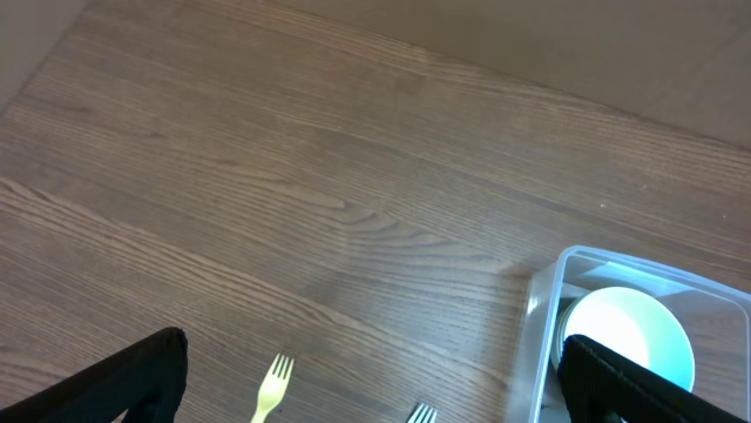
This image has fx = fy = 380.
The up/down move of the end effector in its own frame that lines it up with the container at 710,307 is 16.9 cm down.
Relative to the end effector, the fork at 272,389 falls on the left.
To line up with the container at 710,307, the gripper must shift right.
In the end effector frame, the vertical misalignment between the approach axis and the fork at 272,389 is 26.8 cm down.
